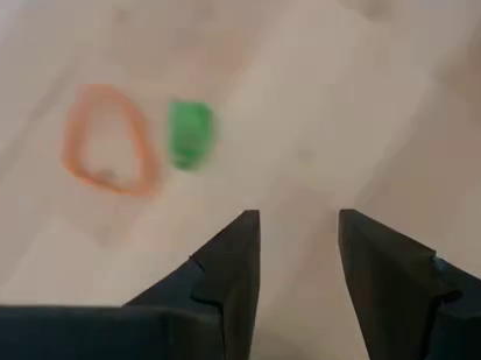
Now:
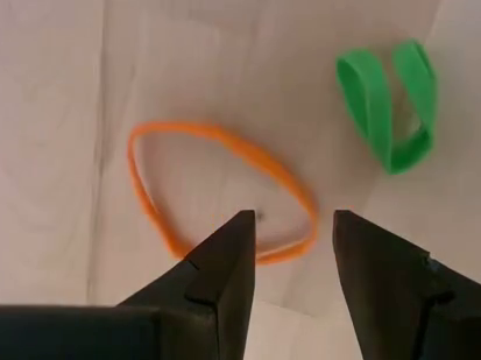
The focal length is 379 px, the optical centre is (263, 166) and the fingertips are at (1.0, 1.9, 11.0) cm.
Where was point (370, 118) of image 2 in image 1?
[176, 138]
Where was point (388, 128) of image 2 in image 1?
[184, 145]
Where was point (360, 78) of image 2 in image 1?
[175, 114]
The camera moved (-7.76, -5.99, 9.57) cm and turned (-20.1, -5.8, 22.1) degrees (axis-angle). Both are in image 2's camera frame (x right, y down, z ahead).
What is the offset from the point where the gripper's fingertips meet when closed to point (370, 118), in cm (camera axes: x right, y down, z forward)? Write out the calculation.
Same point in image 1: (176, 138)
Lens distortion: small
With the camera's turn undone = (176, 138) rotated by (20.1, 5.8, -22.1) degrees = (179, 31)
Disparity in x = 179 - 370 = -191 px
Pixels from centre = 179 - 263 = -84 px
Depth = (focal length * move right - pixels from centre * move ahead) / disparity = (379 * (-7.76) - (-84) * 9.57) / (-191) = (-2941.04 - (-803.88)) / (-191) = -2137.16 / (-191) = 11.2 cm
Right of the camera = (x - centre x) * depth / focal length = (370 - 263) * 11.2 / 379 = 3.2 cm
Down from the camera = (y - centre y) * depth / focal length = (118 - 166) * 11.2 / 379 = -1.4 cm
From the fingertips = (right, down, depth) - fingertips = (3.2, -1.4, 11.2) - (1.0, 1.9, 11.0) = (2.2, -3.3, 0.2) cm
Between the fingers? no
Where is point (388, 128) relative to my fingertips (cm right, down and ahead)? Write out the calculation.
Same point in image 1: (184, 145)
Lens distortion: small
With the camera's turn undone = (184, 145) rotated by (20.1, 5.8, -22.1) degrees = (190, 35)
Disparity in x = 190 - 388 = -198 px
Pixels from centre = 190 - 263 = -73 px
Depth = (focal length * move right - pixels from centre * move ahead) / disparity = (379 * (-7.76) - (-73) * 9.57) / (-198) = (-2941.04 - (-698.61)) / (-198) = -2242.43 / (-198) = 11.3 cm
Right of the camera = (x - centre x) * depth / focal length = (388 - 263) * 11.3 / 379 = 3.7 cm
Down from the camera = (y - centre y) * depth / focal length = (128 - 166) * 11.3 / 379 = -1.1 cm
From the fingertips = (right, down, depth) - fingertips = (3.7, -1.1, 11.3) - (1.0, 1.9, 11.0) = (2.7, -3.0, 0.3) cm
Between the fingers? no
